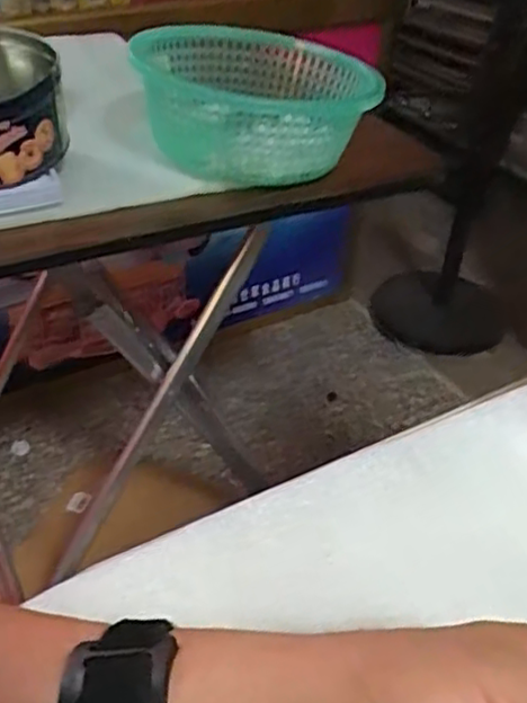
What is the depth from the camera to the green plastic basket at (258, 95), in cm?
72.4
